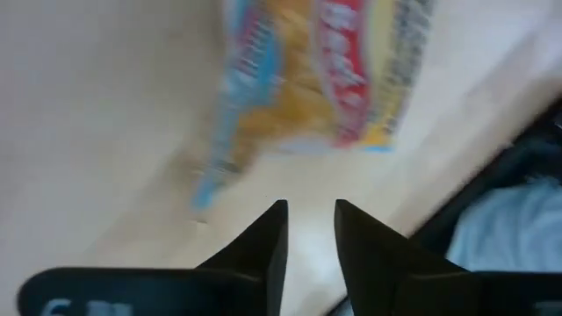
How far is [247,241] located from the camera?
70 mm

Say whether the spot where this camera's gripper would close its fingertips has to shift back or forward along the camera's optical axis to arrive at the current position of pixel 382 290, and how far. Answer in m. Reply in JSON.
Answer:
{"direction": "back", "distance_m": 0.044}

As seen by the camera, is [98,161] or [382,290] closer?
[382,290]

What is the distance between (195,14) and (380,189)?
0.640 ft

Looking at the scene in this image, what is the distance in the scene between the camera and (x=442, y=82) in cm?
20.9

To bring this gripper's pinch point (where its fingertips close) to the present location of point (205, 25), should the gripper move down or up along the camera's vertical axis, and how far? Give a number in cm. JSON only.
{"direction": "up", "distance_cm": 8.2}

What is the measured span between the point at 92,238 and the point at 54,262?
25 mm

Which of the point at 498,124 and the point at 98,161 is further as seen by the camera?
the point at 498,124

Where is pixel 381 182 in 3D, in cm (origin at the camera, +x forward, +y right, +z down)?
(24.3, 8.4, 1.8)

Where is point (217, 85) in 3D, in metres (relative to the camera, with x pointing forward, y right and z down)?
(0.148, -0.035, -0.039)

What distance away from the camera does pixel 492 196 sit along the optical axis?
10.76 inches

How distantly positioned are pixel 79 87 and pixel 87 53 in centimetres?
1.6

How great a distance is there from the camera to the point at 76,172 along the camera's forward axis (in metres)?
0.143

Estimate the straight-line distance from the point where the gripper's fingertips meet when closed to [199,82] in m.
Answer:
0.086

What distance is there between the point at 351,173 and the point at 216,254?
6.80 inches

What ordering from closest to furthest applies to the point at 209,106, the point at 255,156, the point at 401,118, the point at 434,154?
the point at 209,106
the point at 255,156
the point at 401,118
the point at 434,154

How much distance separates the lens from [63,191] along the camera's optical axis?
0.146 meters

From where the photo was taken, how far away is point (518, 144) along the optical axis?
10.23 inches

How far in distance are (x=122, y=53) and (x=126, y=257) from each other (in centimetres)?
12.8

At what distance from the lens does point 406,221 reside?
0.293 metres

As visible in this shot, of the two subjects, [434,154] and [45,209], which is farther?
[434,154]

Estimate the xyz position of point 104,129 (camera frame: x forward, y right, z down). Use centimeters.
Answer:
(13.8, -8.8, -1.5)

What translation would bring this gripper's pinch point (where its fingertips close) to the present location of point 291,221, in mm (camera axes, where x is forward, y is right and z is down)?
(116, -4, 29)

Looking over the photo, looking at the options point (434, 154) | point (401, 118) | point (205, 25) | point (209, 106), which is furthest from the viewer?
point (434, 154)

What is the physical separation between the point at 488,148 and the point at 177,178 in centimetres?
27.5

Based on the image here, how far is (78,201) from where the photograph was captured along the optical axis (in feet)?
0.496

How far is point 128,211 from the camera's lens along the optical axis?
166mm
